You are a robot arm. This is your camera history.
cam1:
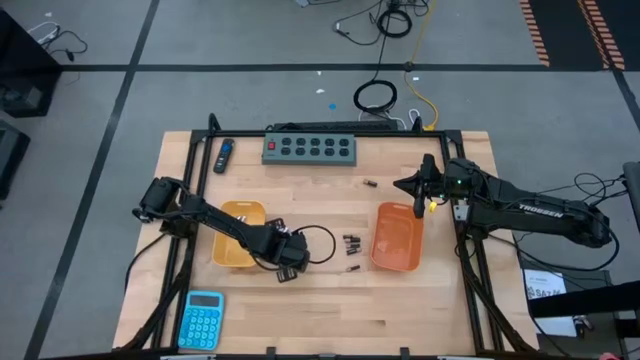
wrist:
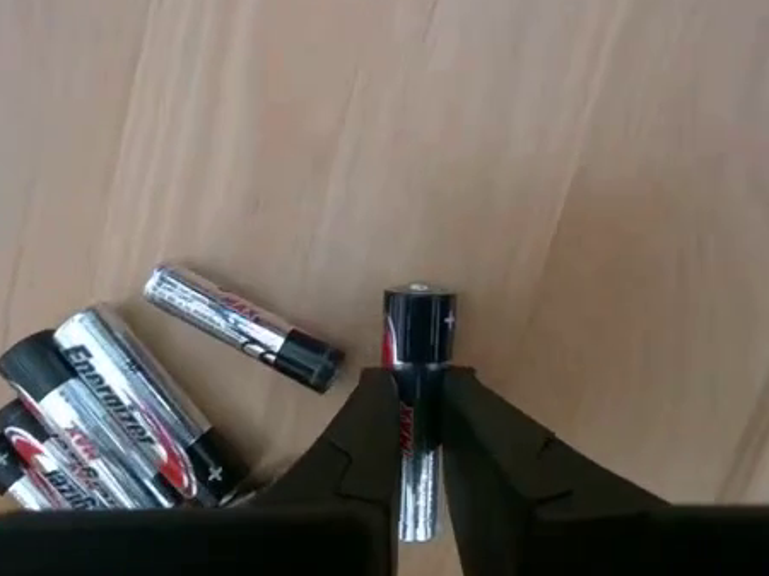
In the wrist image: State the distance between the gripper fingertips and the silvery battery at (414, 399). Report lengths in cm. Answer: 1.4
